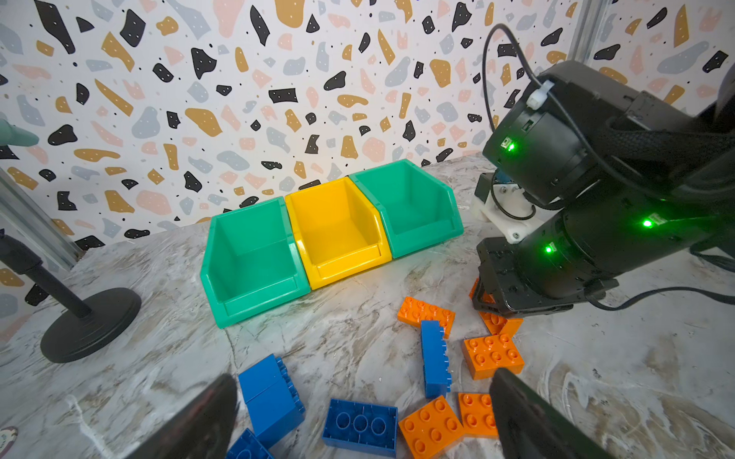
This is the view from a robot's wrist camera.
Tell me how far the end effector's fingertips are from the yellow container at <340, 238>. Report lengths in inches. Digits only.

14.5

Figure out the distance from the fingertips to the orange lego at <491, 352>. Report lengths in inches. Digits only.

8.5

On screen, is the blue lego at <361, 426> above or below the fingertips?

below

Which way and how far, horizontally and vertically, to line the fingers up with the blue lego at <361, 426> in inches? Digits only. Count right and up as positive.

-0.1, -6.2

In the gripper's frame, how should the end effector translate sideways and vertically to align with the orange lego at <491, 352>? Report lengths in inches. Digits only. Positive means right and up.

5.1, -4.9

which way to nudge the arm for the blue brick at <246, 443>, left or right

left

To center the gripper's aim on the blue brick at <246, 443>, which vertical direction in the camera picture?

down

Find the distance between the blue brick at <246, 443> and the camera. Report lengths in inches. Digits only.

8.7

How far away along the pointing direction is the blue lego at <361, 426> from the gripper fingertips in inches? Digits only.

2.9

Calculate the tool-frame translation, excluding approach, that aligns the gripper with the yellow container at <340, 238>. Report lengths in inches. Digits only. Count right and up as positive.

-1.6, -4.6

